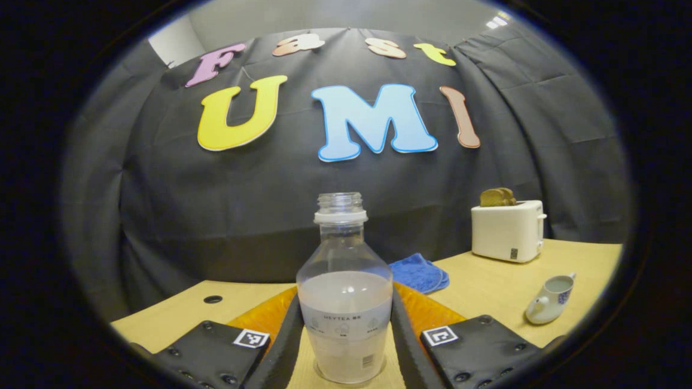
The depth at the spot at pixel 489,247 is 17.2 inches.
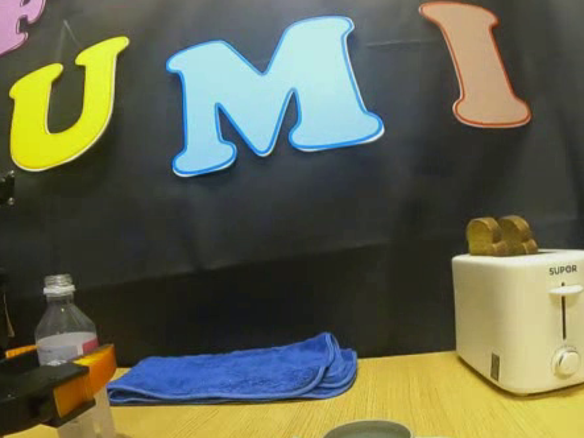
The depth at the spot at pixel 264,264 is 25.4 inches.
